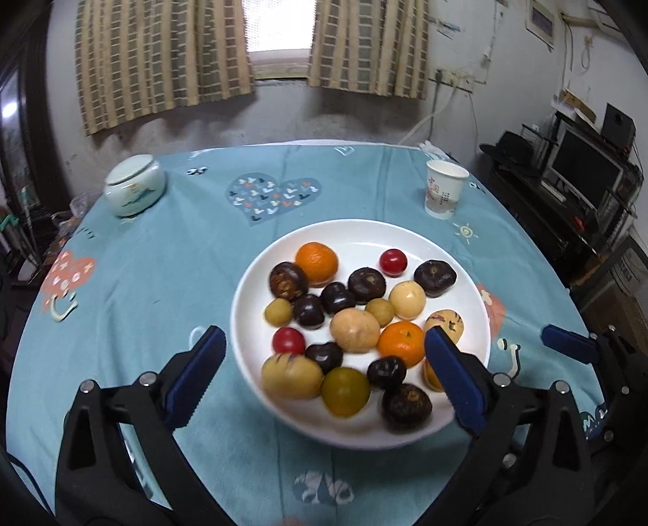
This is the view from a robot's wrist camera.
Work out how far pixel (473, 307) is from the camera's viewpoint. 23.3 cm.
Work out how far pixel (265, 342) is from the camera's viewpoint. 21.7 cm.
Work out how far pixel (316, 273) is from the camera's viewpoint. 25.0 cm.
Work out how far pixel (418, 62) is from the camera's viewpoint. 66.5 cm.
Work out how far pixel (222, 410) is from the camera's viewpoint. 17.5 cm.
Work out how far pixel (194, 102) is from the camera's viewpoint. 66.6 cm.
